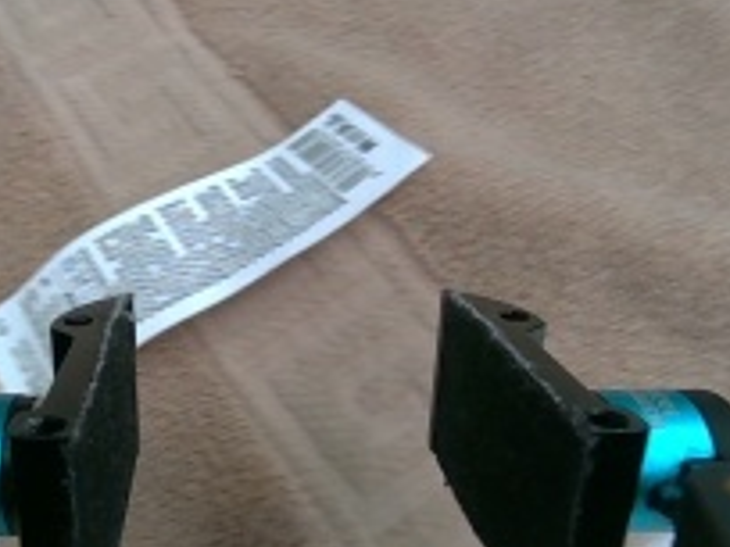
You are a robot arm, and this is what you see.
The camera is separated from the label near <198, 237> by 17 cm.
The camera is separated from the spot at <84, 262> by 16 cm.
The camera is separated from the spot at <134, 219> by 17 cm.
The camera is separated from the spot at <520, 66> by 21 cm.
